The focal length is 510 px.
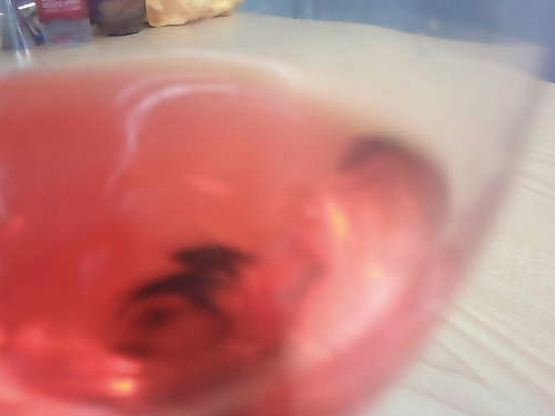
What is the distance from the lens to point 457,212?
302 mm

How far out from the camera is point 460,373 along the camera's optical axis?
0.645 feet

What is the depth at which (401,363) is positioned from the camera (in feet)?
0.67

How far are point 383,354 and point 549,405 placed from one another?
0.196ft

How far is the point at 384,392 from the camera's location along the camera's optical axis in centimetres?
19.1

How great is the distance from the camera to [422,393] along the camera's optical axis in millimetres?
189

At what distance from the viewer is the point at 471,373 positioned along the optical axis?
0.20 m

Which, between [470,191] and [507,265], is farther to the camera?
[470,191]

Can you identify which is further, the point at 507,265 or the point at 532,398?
the point at 507,265

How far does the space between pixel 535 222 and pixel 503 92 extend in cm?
25.4

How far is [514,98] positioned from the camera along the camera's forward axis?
18.76 inches

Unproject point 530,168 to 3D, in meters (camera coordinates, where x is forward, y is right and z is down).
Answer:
(0.348, 0.172, -0.027)

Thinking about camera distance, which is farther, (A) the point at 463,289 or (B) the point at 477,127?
(B) the point at 477,127

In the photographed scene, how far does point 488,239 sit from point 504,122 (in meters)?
0.19

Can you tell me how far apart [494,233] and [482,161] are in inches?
3.86

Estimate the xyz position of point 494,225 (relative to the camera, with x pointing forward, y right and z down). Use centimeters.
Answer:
(28.8, 12.2, 1.0)

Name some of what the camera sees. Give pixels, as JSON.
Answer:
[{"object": "red bowl", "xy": [189, 264]}, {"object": "yellow cloth", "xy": [189, 1]}]

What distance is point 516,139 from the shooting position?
1.292ft
